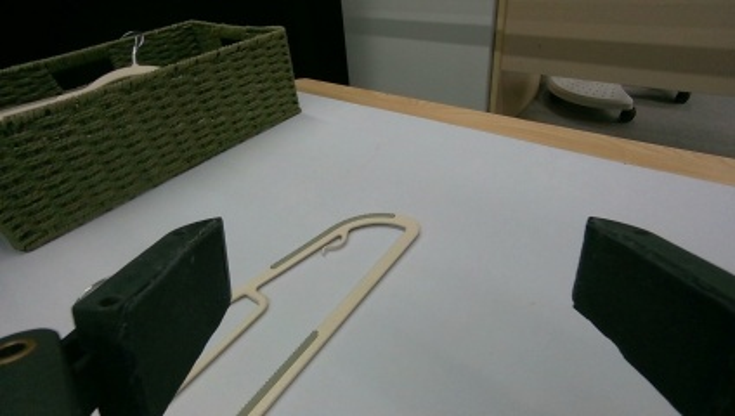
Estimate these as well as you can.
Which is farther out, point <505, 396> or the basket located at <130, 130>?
The basket located at <130, 130>
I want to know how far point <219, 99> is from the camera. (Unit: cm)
46.8 centimetres
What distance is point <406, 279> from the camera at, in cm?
29.1 centimetres
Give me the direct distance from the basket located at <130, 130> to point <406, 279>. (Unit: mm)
335 millimetres
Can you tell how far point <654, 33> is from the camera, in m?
1.109 metres
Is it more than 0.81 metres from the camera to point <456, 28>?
Yes
